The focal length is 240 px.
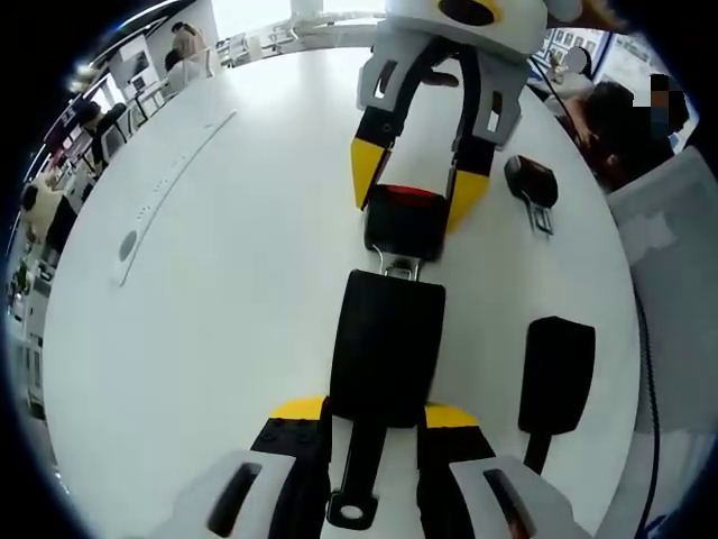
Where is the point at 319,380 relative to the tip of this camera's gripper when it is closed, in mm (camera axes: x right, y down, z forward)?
(-32, -6, 11)

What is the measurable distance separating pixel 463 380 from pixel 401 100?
0.172 m

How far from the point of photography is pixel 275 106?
0.236 m

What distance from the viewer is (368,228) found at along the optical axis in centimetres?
14.0

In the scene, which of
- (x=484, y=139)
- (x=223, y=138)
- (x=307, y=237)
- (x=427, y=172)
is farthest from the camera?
(x=223, y=138)

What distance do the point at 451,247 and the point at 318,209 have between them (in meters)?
0.101

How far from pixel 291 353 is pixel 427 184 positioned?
0.161 m

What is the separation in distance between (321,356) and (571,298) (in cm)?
19.9

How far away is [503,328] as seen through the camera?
0.137 metres

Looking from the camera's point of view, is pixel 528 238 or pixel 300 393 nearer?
pixel 300 393

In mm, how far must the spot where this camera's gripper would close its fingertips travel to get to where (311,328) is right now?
56

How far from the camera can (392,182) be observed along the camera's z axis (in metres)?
0.177

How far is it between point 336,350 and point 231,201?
16.2 cm

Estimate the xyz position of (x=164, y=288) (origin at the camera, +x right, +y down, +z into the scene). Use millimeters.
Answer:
(-171, -1, 144)

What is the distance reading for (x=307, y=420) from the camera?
83mm

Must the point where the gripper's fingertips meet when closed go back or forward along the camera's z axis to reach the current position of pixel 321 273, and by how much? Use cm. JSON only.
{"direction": "forward", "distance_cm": 3.3}

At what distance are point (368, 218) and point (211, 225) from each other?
136 mm

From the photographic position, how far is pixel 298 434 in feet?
0.243

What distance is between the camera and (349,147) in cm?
19.4

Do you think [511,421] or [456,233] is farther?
[456,233]

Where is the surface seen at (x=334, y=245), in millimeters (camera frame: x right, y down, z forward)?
(-23, -29, 156)

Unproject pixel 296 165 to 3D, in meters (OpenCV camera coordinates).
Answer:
(-0.065, -0.110, 0.185)

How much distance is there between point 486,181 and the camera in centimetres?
12.3

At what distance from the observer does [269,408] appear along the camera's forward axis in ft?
0.391

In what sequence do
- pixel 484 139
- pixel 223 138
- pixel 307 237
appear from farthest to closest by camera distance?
pixel 223 138 > pixel 307 237 > pixel 484 139

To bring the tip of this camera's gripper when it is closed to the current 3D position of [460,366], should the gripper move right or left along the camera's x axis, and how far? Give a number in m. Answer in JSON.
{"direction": "right", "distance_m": 0.051}

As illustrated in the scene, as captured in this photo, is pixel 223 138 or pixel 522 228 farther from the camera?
pixel 223 138
